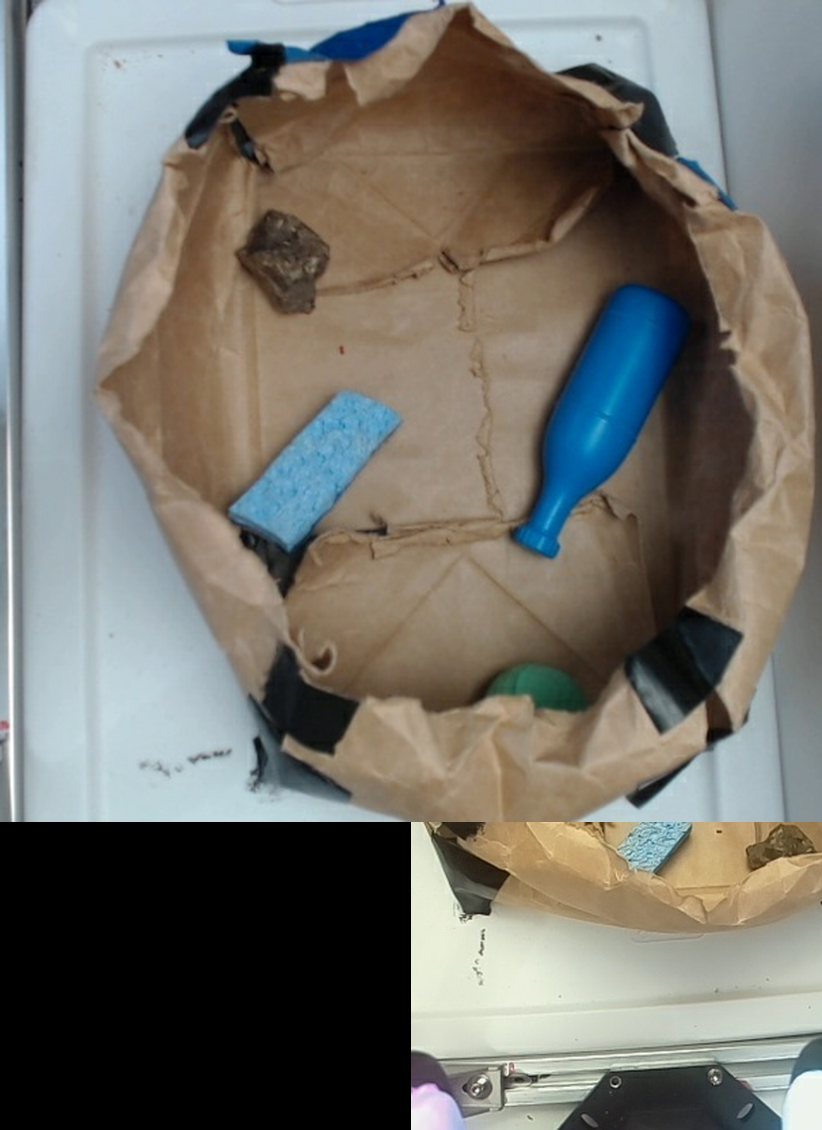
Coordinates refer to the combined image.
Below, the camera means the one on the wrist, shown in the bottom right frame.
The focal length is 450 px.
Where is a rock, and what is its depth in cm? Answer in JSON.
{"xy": [779, 845], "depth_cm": 27.6}
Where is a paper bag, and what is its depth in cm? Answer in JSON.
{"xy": [533, 868], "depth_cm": 18.0}
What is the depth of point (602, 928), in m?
0.30
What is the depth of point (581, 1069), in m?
0.29
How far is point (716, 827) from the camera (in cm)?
29.3
